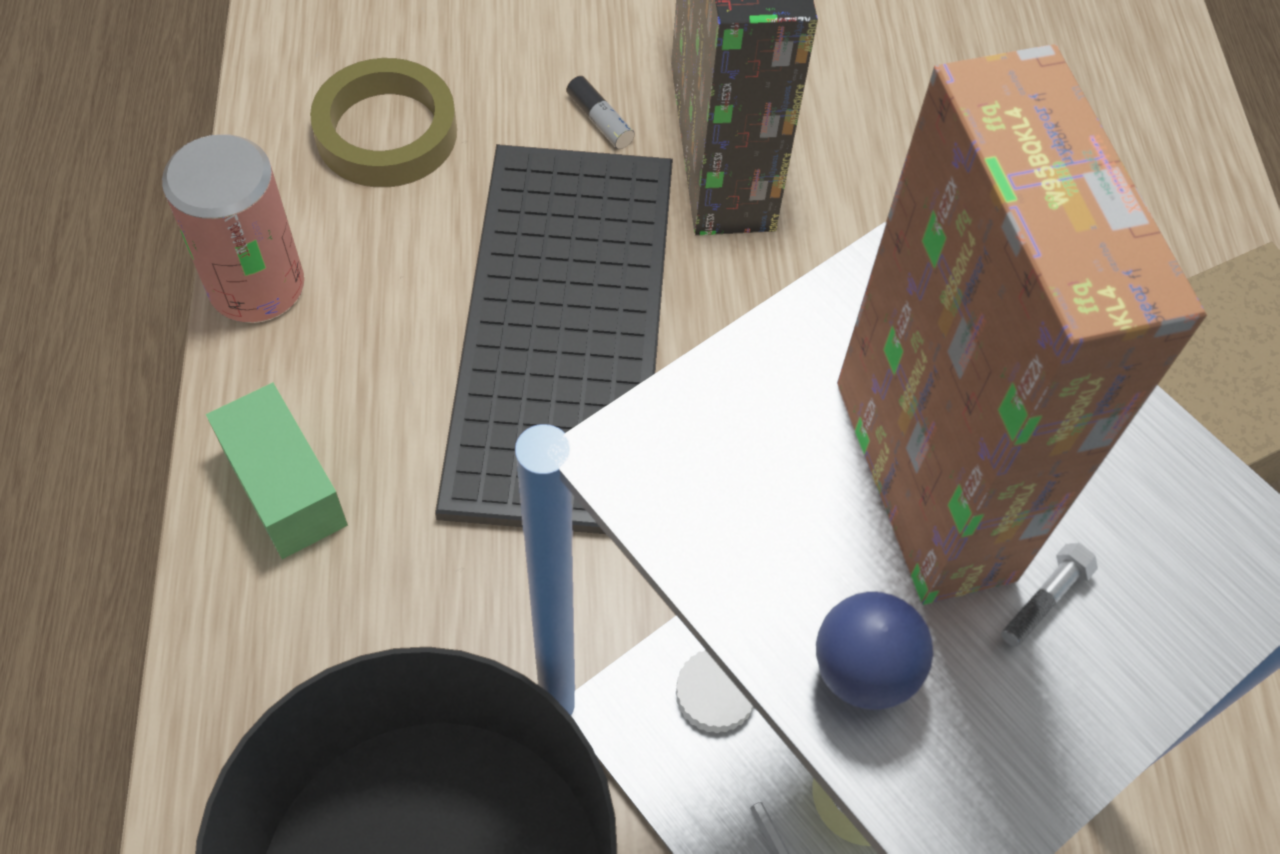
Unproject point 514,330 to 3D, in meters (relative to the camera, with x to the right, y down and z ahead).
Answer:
(-0.084, -0.065, 0.908)

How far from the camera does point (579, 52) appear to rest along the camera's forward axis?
3.469ft

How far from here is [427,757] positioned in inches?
30.63

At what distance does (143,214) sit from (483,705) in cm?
162.2

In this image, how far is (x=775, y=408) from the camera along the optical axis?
1.742ft

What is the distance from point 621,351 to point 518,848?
32.6cm

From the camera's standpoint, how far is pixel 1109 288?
34.8cm

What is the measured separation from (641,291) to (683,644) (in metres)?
0.252

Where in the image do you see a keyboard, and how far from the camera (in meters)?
[553,314], 0.916 meters

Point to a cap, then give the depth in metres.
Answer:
(709, 696), 0.783 metres

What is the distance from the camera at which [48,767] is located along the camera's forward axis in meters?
1.704

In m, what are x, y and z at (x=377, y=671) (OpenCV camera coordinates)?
(-0.137, 0.127, 0.707)

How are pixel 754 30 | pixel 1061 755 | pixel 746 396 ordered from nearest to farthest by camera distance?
1. pixel 1061 755
2. pixel 746 396
3. pixel 754 30

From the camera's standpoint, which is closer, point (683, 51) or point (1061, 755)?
point (1061, 755)

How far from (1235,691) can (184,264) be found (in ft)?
5.945

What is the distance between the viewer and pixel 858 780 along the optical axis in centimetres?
46.0

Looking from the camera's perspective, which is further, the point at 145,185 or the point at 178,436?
the point at 145,185

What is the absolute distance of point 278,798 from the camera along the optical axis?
0.740 metres

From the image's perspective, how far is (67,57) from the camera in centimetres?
228.8
